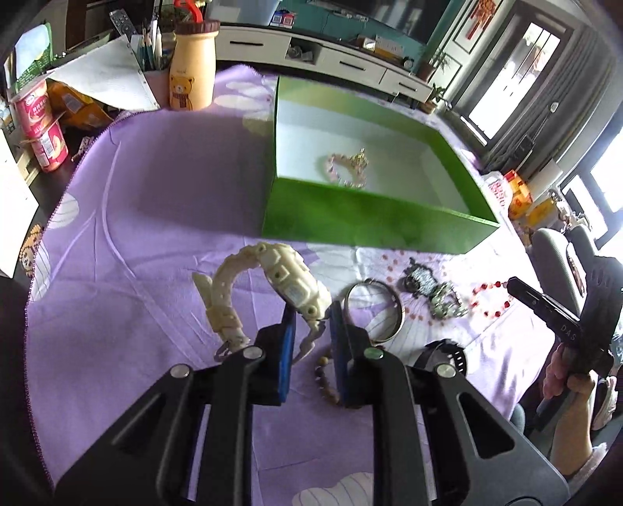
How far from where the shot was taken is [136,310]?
13.8 cm

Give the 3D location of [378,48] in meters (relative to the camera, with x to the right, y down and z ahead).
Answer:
(0.595, -1.770, 1.524)

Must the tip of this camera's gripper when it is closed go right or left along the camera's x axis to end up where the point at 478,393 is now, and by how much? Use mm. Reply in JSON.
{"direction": "right", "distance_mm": 52}

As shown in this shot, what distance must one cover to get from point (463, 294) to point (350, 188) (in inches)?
8.27

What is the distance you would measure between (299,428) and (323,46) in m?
1.974

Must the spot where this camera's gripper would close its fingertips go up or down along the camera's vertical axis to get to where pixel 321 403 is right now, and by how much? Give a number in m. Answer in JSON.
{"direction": "down", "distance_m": 0.080}

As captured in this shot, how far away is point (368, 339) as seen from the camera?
0.088 m

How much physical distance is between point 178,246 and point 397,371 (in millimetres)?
180

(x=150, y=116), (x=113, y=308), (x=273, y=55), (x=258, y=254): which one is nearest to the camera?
(x=258, y=254)

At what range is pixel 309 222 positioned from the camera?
0.626 ft

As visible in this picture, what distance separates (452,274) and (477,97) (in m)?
3.132

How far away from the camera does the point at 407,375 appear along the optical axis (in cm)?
6.4

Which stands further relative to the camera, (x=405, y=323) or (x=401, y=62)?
(x=401, y=62)

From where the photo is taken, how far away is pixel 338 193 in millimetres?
163

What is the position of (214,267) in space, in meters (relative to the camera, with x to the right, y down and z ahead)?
(-0.076, 0.016, 0.177)

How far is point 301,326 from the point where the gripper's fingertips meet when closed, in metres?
0.041

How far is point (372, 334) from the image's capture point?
19.0 centimetres

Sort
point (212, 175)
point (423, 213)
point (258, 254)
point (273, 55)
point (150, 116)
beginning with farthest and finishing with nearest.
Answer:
point (273, 55) > point (150, 116) > point (212, 175) > point (423, 213) > point (258, 254)

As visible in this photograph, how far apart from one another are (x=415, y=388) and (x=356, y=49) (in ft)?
6.691

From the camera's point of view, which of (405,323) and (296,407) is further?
(405,323)

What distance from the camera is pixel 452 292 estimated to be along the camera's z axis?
0.806 ft

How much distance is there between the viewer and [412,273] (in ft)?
0.788

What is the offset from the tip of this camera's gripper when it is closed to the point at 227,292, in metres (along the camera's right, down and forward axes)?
(-0.043, -0.011, -0.015)

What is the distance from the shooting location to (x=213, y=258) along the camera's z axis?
0.181 metres

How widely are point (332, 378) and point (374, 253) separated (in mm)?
130

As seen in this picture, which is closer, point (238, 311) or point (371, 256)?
point (238, 311)

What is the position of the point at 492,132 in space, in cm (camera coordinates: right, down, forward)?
(209.2, -132.0, 193.2)
